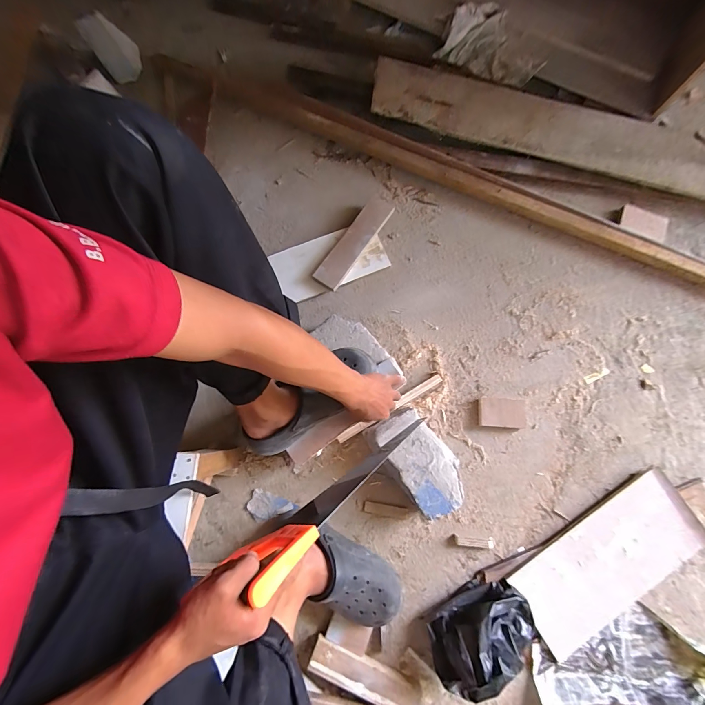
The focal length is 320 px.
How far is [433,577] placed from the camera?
658 mm

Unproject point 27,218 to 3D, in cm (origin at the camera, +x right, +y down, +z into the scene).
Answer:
(-18.6, -7.7, 18.4)

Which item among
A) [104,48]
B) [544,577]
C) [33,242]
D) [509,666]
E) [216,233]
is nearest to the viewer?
[33,242]

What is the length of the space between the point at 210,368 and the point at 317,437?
279 mm

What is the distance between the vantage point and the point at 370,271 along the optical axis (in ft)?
2.570

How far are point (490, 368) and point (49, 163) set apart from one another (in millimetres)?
760

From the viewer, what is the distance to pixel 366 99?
852mm

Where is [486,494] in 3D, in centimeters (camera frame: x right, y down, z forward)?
(28.7, 30.3, 68.9)

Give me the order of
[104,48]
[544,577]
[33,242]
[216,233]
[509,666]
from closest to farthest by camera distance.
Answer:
[33,242] → [216,233] → [509,666] → [544,577] → [104,48]

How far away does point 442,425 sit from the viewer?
718mm

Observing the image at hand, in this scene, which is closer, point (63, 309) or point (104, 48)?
point (63, 309)

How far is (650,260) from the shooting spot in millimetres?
772

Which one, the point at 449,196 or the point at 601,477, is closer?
the point at 601,477

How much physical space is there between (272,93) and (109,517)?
0.977m

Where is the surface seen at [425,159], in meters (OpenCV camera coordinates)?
(0.188, -0.495, 0.829)

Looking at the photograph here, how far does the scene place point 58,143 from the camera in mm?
201

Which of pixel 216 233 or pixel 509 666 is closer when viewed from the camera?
pixel 216 233

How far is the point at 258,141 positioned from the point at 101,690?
41.87 inches

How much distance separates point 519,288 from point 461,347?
0.704ft

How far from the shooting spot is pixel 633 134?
80.0cm

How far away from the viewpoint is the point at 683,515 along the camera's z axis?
26.01 inches

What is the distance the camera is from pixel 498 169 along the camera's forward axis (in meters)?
0.831

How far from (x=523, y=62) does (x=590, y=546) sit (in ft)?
3.982
